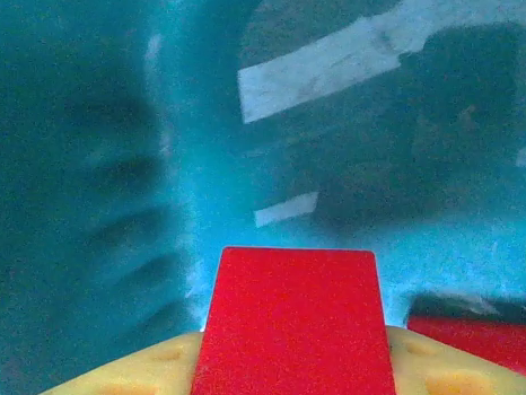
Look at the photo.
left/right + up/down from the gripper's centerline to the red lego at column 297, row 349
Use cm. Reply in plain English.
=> It needs 0.1 cm right and 1.6 cm up.
